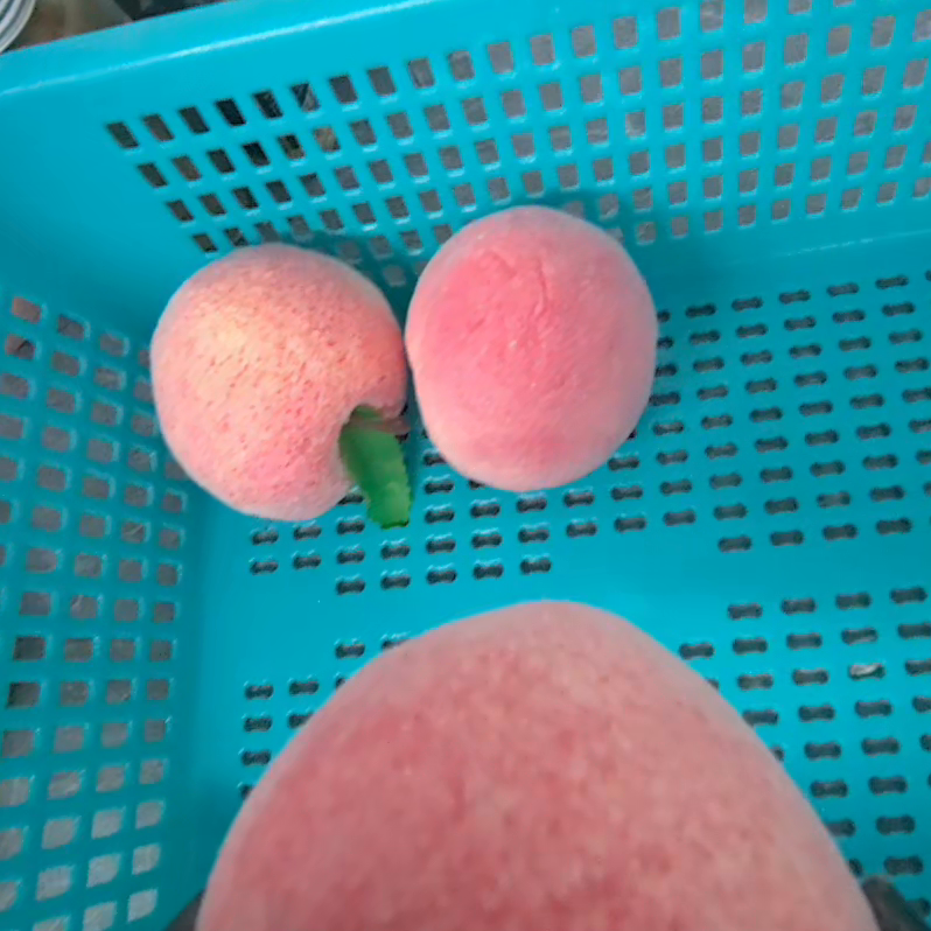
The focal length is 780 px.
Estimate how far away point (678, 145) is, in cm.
22.3
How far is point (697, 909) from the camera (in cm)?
6.3
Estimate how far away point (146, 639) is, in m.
0.232
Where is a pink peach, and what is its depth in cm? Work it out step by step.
Pixel: (278, 350)
Edge pixels: (167, 304), (345, 424)
Size in pixels = sqrt((345 - 167)^2 + (424 - 304)^2) = 215 px
Actual size ≈ 5.7 cm
Distance = focal length * actual size / size in pixels = 780 * 5.7 / 215 = 20.7 cm
